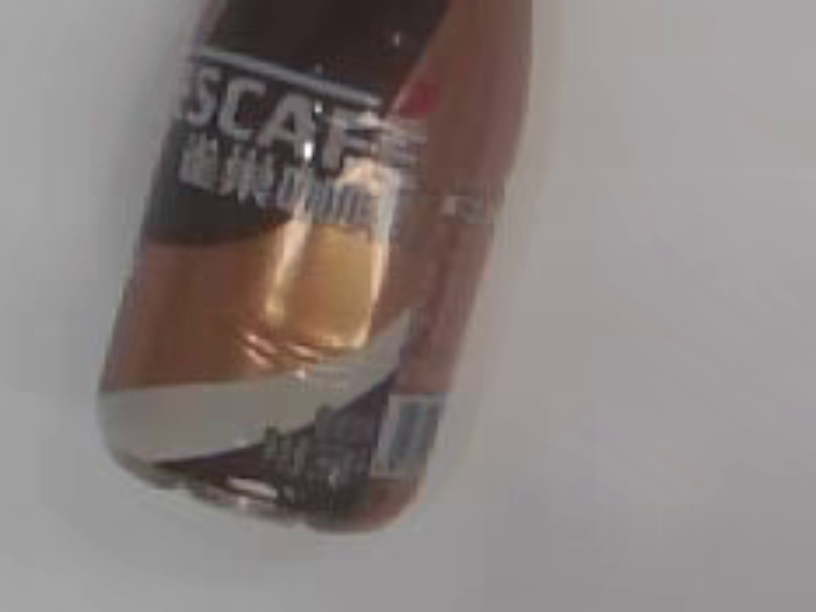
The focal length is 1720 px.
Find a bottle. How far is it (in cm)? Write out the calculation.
Location: (351, 96)
Edges: (211, 6), (526, 89)
Apparent size = √((526 - 211)² + (89 - 6)²) = 326 px
Real size ≈ 5.3 cm
Distance from the camera = focal length · real size / apparent size = 1720 · 5.3 / 326 = 28.0 cm
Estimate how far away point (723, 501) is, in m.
0.334
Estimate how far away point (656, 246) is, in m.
0.325
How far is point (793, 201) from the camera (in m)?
0.325
